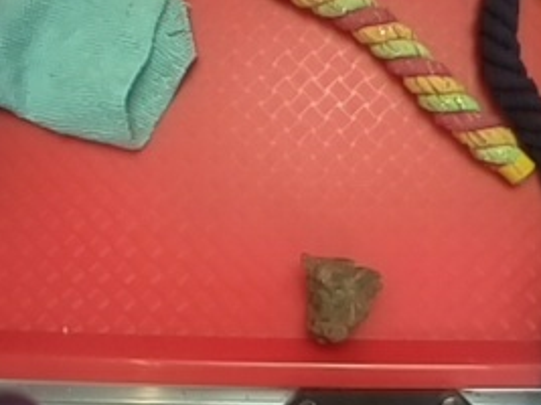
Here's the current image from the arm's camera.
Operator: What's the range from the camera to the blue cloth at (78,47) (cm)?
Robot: Roughly 28.7 cm
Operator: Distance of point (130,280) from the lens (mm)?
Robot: Roughly 287 mm
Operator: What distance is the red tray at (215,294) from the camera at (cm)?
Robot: Roughly 28.4 cm
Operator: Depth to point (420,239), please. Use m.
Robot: Roughly 0.282 m
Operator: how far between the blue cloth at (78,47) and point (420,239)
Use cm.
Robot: Roughly 16.7 cm
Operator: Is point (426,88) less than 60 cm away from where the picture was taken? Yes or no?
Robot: Yes
